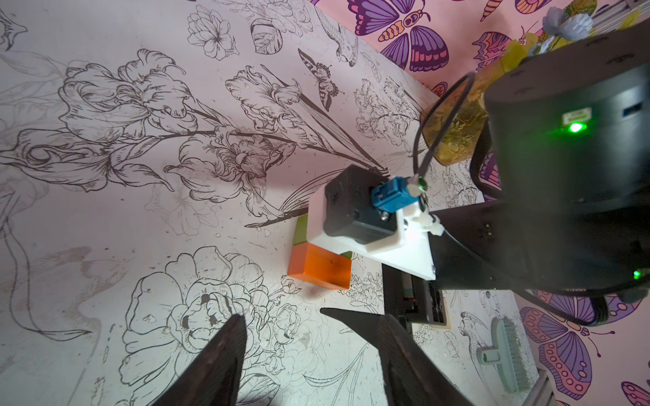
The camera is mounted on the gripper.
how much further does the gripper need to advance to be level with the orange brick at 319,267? 10.7 centimeters
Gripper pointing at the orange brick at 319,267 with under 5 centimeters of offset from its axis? no
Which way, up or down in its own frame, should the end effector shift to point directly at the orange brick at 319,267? down
